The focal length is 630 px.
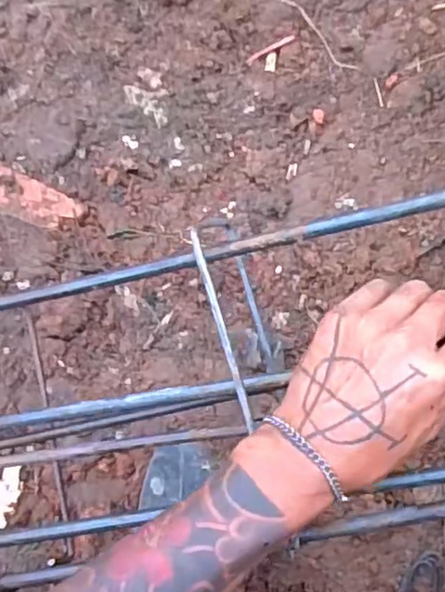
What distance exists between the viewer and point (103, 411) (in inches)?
15.63

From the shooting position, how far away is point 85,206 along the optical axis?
624 mm

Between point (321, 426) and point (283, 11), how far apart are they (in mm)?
481

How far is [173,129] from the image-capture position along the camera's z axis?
64.7 centimetres

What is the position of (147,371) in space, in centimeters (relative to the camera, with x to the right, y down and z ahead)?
(-6.9, 7.2, 59.6)

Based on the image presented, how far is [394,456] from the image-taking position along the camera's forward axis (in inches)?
11.39

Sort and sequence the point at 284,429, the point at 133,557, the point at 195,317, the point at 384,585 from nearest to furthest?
the point at 133,557 < the point at 284,429 < the point at 384,585 < the point at 195,317

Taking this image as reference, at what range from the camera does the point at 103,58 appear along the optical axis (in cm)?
66.7

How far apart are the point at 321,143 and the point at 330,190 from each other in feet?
0.168

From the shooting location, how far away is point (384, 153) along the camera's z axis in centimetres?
59.2

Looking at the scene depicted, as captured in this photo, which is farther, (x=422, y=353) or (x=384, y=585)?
(x=384, y=585)

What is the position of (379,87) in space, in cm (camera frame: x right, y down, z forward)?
(15.1, -19.7, 61.2)

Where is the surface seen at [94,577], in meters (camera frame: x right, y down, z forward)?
(-0.055, 0.122, 0.269)

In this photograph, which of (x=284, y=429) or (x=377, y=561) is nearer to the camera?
(x=284, y=429)

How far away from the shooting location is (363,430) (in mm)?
285

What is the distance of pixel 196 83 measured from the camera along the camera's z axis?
0.654 metres

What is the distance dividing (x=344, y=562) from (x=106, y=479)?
23.1cm

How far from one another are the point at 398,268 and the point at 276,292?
0.366 feet

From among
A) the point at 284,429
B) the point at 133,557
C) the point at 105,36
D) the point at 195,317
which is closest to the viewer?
the point at 133,557

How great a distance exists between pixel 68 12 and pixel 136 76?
0.313 feet

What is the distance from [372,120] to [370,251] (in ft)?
0.441

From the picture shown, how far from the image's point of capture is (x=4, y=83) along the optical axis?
2.252ft

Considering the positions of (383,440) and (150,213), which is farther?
(150,213)
